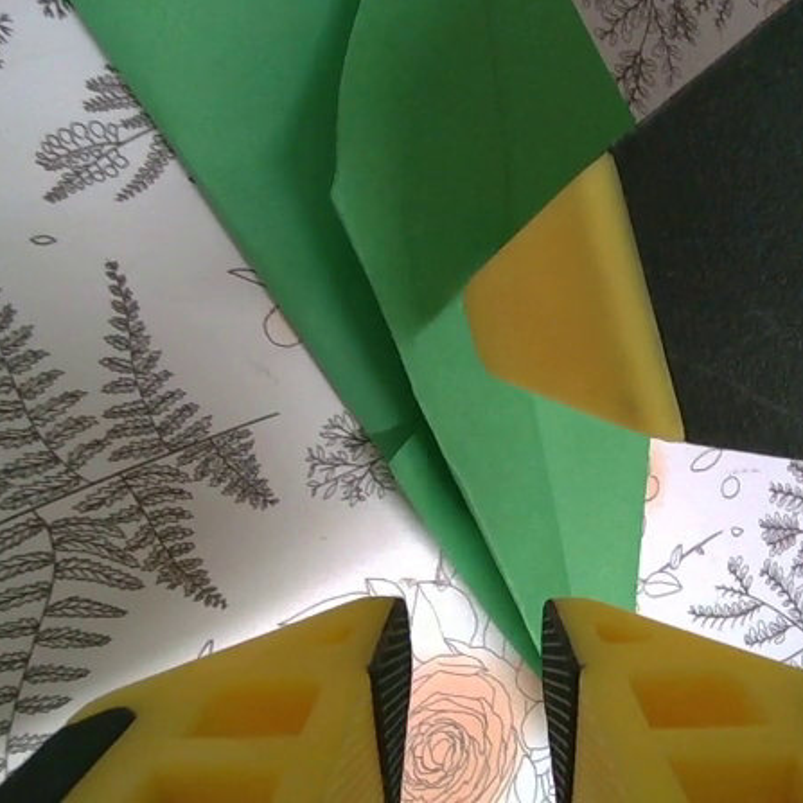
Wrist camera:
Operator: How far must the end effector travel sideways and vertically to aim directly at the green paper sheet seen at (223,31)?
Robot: Needs 4.4 cm to the left and 7.3 cm up to point at the green paper sheet seen at (223,31).
